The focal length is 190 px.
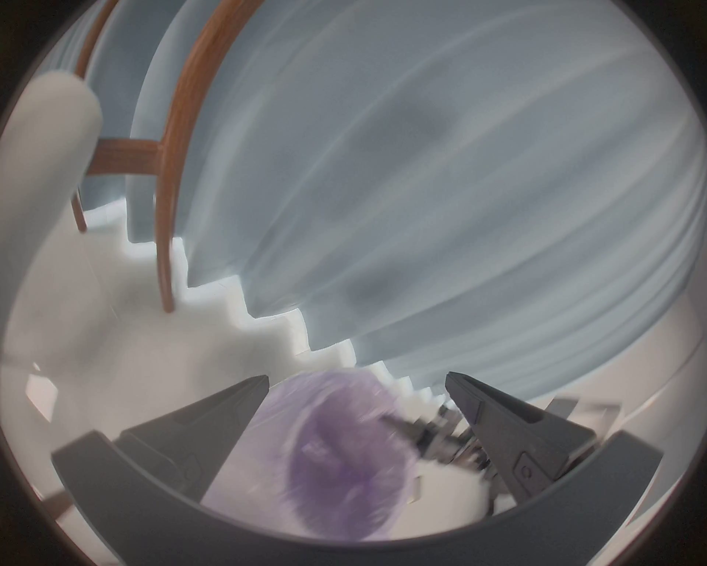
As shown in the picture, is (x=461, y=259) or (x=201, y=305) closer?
(x=461, y=259)

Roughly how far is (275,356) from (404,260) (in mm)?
427

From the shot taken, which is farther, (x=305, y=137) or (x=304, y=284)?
(x=304, y=284)

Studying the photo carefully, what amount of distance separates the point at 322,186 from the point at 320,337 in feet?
1.319

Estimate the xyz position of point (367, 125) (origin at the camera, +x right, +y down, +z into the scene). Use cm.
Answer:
(2.0, -22.6, 22.7)

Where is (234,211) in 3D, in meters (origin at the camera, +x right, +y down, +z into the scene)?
(-0.195, -0.118, 0.274)

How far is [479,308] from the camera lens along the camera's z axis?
0.432 m

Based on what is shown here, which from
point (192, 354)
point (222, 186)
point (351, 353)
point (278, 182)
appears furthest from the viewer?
point (351, 353)

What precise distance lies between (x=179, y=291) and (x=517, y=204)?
739 mm

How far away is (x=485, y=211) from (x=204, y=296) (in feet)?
2.155

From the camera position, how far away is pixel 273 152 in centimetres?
21.6

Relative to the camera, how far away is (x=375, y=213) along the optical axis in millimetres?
235

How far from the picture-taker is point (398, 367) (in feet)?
2.437

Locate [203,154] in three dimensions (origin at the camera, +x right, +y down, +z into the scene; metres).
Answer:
(-0.279, -0.241, 0.257)

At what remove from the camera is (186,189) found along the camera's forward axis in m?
0.297

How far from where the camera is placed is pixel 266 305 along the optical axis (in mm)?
419

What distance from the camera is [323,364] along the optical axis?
60.5 centimetres

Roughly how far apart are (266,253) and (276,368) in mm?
318

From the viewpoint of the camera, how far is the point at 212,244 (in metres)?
0.309

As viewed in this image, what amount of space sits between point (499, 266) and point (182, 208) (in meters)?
0.654

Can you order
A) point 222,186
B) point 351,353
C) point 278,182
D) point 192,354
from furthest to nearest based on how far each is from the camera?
1. point 351,353
2. point 192,354
3. point 278,182
4. point 222,186

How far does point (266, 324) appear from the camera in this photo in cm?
52.7

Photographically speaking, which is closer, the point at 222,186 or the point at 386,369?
the point at 222,186
